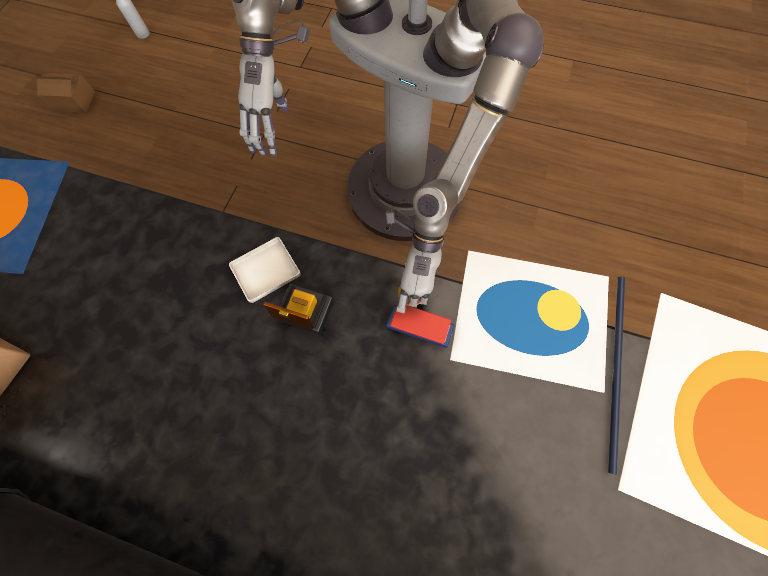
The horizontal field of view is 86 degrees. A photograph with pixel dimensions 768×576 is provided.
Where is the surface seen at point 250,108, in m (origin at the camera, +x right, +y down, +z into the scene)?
(-0.266, -0.358, 0.821)

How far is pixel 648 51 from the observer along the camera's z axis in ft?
7.32

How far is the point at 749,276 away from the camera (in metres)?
1.77

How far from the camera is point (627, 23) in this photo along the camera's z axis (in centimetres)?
230.9

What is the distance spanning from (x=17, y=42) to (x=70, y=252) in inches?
89.90

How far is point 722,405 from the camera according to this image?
88.2 centimetres

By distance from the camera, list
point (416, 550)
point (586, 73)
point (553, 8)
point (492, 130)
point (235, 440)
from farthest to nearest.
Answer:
point (553, 8), point (586, 73), point (235, 440), point (416, 550), point (492, 130)

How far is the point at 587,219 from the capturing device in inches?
74.12

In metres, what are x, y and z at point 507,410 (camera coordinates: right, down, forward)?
(0.268, 0.266, 0.893)

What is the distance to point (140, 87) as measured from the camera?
2.23 m

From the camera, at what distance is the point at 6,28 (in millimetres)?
2418

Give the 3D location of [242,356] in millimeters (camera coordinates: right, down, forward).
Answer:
(-326, 158, 949)

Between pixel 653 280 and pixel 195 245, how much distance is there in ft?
5.88

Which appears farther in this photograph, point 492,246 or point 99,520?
point 492,246

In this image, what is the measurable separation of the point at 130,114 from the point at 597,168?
239.0 cm

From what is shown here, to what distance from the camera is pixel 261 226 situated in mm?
1067

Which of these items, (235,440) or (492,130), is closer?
(492,130)

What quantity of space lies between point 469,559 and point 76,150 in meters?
2.48

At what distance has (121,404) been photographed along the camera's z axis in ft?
3.01

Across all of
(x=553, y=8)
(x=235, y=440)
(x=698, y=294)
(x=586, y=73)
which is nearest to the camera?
(x=235, y=440)

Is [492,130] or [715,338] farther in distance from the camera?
[715,338]

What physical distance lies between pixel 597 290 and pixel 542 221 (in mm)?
980

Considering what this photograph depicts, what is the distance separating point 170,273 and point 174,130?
1.45 metres
